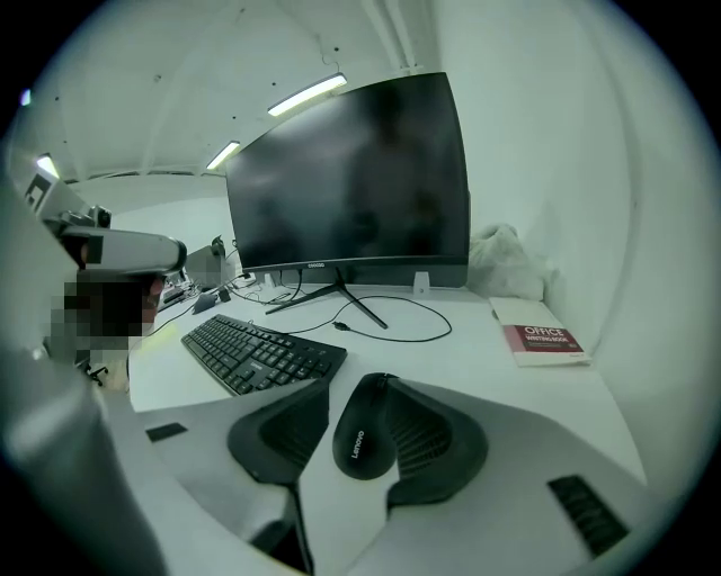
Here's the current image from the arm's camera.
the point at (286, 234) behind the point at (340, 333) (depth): 0.06 metres
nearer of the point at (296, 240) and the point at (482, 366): the point at (482, 366)
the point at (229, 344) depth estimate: 0.27 metres
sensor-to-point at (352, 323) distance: 0.34 metres
